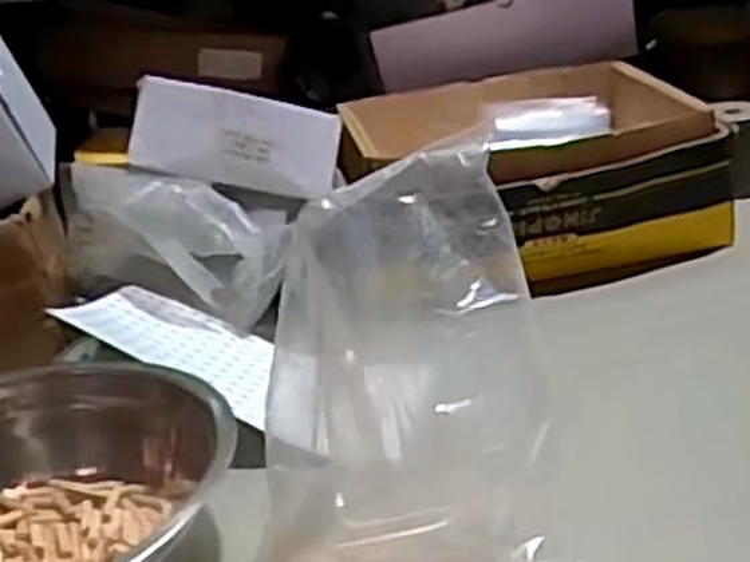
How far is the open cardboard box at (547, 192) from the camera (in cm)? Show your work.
Endpoints: (348, 177), (717, 118)
Physical size ≈ 35.6 cm
Size in the image = √((717 - 348)² + (177 - 118)²) = 374 px
Focal length ≈ 990 px
Depth = focal length × physical size / size in the image = 990 × 35.6 / 374 = 94.2 cm
